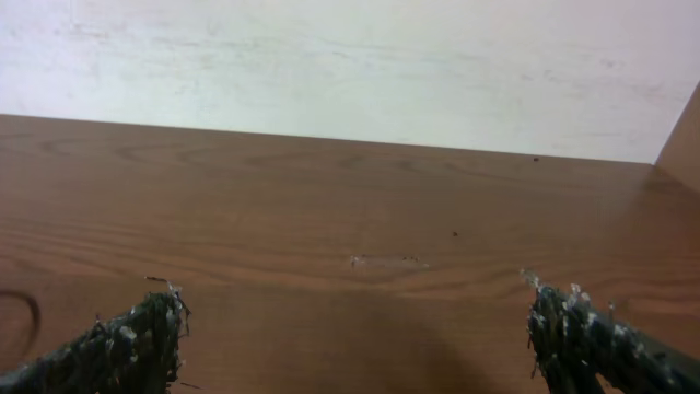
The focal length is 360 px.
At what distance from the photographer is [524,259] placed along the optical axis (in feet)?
1.249

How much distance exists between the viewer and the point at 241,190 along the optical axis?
18.02 inches

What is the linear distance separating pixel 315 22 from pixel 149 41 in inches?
10.22

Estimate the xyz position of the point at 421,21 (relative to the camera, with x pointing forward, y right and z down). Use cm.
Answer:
(52.4, 11.1, -25.7)

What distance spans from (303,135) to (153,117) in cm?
25.8

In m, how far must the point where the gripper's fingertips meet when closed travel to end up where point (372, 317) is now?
0.220

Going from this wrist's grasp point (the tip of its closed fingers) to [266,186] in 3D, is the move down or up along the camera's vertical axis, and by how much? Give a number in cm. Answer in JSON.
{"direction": "up", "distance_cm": 4.6}

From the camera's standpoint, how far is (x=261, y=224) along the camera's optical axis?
1.312 ft

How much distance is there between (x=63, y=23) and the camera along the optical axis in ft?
1.750

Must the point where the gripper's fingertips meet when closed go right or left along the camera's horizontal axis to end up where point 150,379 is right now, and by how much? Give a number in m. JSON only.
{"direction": "left", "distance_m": 0.047}

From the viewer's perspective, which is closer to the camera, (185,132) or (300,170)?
(300,170)

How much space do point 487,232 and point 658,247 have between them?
20.5 cm

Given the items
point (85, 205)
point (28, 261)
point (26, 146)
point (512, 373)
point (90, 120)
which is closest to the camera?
point (512, 373)

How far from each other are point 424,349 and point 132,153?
483mm

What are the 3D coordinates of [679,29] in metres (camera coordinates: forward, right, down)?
(0.522, 0.493, -0.245)

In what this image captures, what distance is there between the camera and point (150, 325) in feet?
0.276

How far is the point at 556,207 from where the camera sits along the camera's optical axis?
48.1 centimetres

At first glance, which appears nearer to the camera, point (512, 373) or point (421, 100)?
point (512, 373)

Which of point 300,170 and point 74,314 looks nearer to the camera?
point 74,314

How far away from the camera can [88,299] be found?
295 millimetres

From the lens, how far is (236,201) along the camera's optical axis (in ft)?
1.426

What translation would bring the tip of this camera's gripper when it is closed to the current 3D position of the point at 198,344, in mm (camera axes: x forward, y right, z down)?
(173, -112, 78)

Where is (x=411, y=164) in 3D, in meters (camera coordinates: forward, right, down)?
(0.557, 0.102, -0.047)

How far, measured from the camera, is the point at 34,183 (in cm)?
43.6

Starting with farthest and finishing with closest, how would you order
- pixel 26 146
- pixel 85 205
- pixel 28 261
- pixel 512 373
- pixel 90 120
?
1. pixel 90 120
2. pixel 26 146
3. pixel 85 205
4. pixel 28 261
5. pixel 512 373

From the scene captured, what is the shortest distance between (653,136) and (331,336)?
0.665 metres

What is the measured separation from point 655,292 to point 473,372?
235mm
